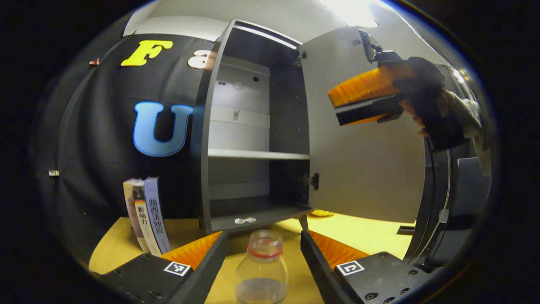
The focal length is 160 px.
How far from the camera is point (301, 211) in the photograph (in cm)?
45.5

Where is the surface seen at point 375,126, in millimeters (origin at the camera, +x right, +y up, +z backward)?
(292, 85, -346)

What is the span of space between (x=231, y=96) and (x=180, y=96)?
0.301m

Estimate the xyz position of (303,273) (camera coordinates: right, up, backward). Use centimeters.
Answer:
(9.6, -36.5, -27.8)

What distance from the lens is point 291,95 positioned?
644 millimetres

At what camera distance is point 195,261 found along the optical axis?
0.237ft

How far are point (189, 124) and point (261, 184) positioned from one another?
0.496m

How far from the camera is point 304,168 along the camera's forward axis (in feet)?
1.825

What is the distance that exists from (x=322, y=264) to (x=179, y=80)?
0.981 m

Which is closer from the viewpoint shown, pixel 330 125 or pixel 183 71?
pixel 330 125

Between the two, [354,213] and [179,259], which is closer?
[179,259]

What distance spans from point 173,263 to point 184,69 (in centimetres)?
101.1

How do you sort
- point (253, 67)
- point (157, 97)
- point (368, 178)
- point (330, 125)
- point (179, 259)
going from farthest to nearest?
point (253, 67)
point (157, 97)
point (330, 125)
point (368, 178)
point (179, 259)

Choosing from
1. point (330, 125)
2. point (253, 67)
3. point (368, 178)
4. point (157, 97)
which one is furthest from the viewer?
point (253, 67)

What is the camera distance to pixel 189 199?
64.3 cm

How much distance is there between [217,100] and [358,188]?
66.6 cm

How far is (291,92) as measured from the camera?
64.6 cm

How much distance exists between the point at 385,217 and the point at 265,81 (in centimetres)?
86.6

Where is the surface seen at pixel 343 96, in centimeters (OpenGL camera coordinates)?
(13.8, 11.9, -24.7)

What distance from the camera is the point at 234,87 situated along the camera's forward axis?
669 mm

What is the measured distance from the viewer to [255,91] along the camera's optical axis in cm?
73.0

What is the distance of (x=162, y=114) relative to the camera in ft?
1.982

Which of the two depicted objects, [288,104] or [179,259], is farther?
[288,104]
